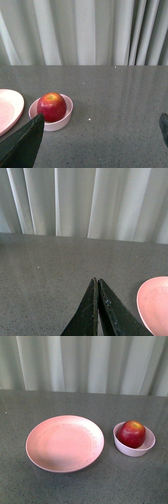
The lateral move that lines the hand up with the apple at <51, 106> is 106 mm to the left.
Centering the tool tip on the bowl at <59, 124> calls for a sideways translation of 89 mm to the left.
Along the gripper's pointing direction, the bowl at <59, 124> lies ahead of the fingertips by 185 mm.
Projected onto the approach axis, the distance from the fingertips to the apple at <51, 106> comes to 199 mm.
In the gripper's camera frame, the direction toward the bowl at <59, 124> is down.
